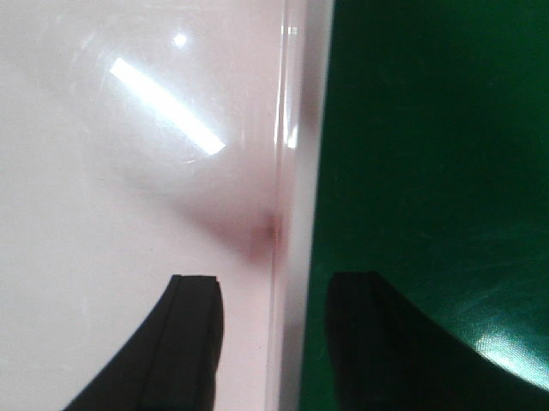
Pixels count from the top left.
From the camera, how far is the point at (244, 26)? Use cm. 15.5
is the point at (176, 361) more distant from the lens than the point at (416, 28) no
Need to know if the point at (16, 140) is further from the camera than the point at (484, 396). yes
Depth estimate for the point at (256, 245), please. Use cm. 17.3
